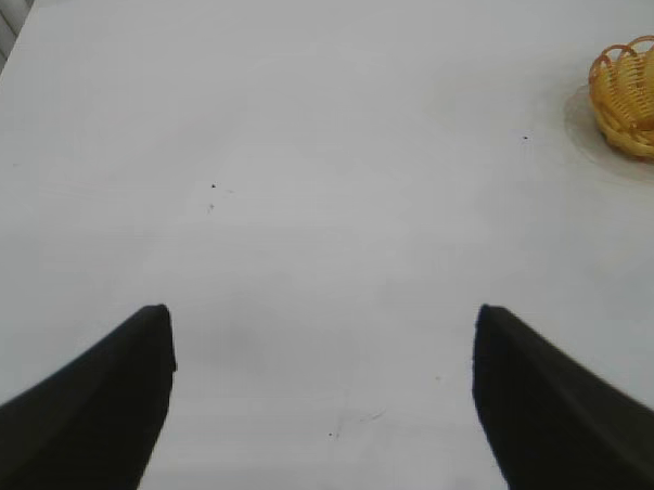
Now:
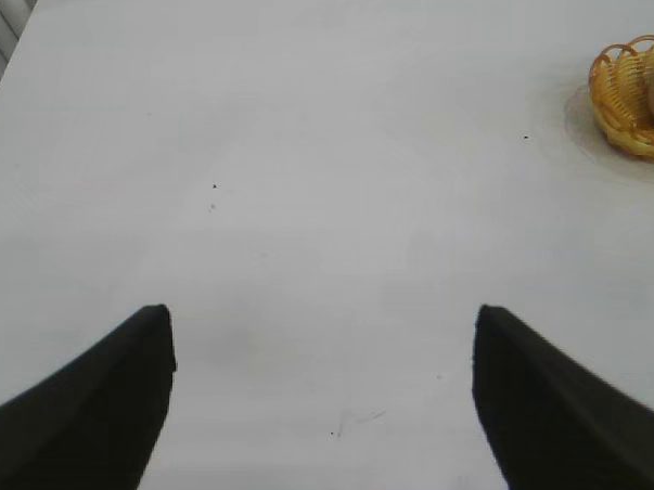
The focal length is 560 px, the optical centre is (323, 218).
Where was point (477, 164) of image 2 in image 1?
[477, 164]
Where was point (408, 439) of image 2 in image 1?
[407, 439]
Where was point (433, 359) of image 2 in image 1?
[432, 359]
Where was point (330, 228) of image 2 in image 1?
[329, 228]
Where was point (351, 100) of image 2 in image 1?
[351, 100]
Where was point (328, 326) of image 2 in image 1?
[327, 326]
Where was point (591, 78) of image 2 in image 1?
[591, 79]
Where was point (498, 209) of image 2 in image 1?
[498, 210]
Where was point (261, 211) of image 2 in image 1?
[261, 211]
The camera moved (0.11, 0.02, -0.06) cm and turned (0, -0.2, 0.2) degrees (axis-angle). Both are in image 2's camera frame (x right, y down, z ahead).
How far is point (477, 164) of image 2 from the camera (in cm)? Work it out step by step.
Match in image 1: (477, 164)
Lens distortion: small
Corrected for the turn = (477, 164) rotated by (0, 0.2, -0.2) degrees = (479, 163)
Disparity in x = 479 - 477 = 2 px, too small to triangulate
Depth: about 45.0 cm
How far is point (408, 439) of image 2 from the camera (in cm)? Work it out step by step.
Match in image 1: (407, 439)
Lens distortion: small
Corrected for the turn = (407, 439) rotated by (0, 0.2, -0.2) degrees = (410, 439)
Disparity in x = 410 - 408 = 2 px, too small to triangulate
Depth: about 33.0 cm
